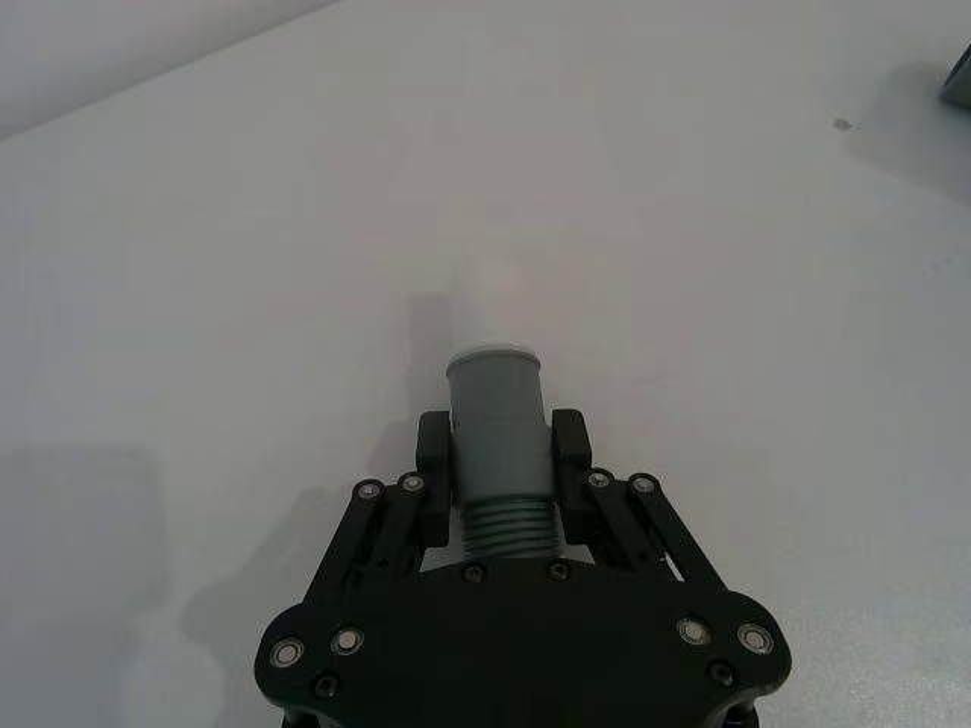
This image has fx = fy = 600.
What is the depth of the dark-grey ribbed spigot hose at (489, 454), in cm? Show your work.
Physical span ≈ 2.5 cm
Edges: (456, 458), (551, 449)
Apparent span = sqrt((551 - 456)^2 + (458 - 449)^2) = 95 px
Distance = focal length * physical span / apparent span = 600 * 2.5 / 95 = 15.8 cm
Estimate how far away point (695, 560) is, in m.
0.130
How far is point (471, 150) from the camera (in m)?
0.240
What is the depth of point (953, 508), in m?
0.167
